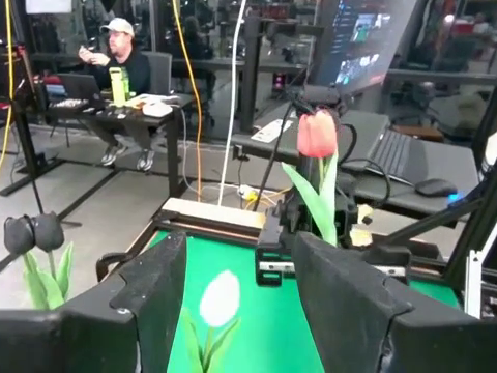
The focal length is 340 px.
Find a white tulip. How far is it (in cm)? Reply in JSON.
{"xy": [221, 299], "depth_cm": 29.9}
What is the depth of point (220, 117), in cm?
384.9
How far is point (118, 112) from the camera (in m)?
2.225
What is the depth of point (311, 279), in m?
0.106
